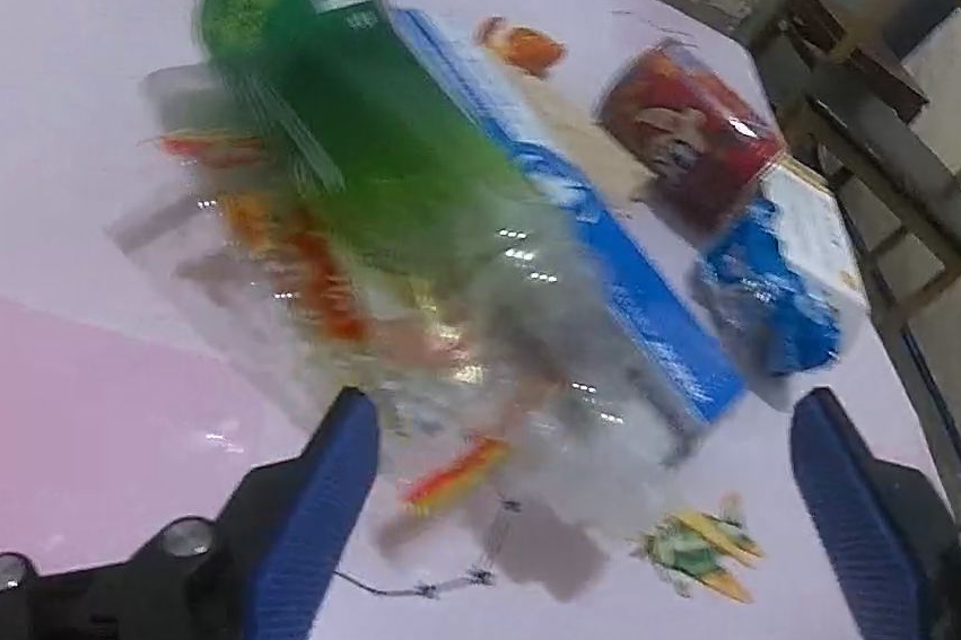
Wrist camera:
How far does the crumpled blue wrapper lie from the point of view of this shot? 12.7 inches
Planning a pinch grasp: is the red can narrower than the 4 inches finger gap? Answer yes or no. yes
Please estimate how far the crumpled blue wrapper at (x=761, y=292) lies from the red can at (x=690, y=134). 3.6 inches
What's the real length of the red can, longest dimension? 3.7 inches
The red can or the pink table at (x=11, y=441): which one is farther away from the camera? the red can
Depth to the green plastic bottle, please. 7.9 inches
